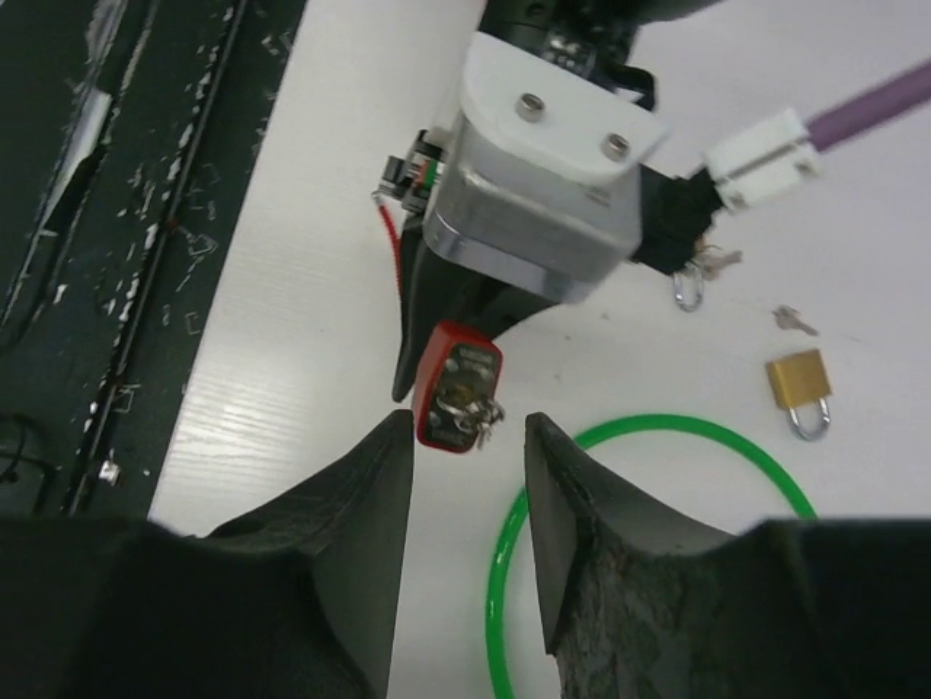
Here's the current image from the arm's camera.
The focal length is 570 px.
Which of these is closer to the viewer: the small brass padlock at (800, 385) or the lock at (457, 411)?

Should be the lock.

